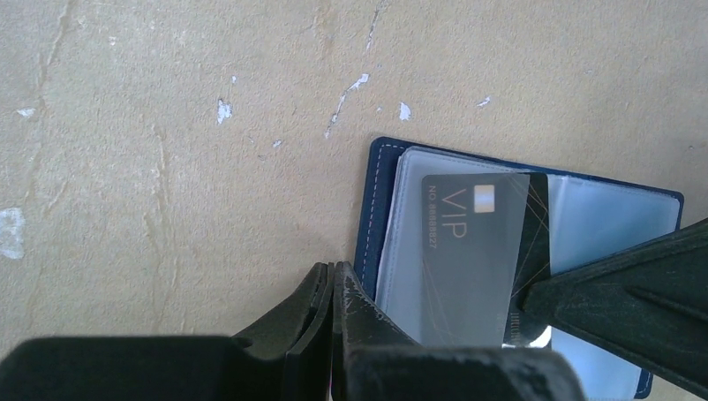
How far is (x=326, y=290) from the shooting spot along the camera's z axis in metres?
0.109

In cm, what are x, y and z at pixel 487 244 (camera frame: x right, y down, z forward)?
(5.5, 1.8, 15.5)

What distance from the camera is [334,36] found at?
0.149 metres

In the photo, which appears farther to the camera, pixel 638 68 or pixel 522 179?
pixel 638 68

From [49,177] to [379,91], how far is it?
123 millimetres

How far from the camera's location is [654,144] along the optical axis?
184mm

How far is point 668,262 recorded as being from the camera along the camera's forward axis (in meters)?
0.129

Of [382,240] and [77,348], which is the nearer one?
[77,348]

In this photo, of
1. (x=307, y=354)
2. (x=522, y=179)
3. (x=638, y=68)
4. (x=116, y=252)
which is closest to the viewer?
(x=307, y=354)

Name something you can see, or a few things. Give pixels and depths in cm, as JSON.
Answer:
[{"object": "black credit card", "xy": [469, 247], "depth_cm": 15.4}]

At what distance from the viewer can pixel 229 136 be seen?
142 millimetres

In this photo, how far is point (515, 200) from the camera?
0.512 ft

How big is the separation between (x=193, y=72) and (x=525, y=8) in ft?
0.465

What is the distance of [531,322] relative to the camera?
15.8 centimetres

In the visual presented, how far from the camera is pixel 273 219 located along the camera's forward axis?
0.483ft

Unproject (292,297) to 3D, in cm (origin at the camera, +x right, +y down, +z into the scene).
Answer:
(-1.7, 2.6, 10.3)

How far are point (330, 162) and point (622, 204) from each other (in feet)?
0.432

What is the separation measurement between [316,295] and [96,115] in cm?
10.2
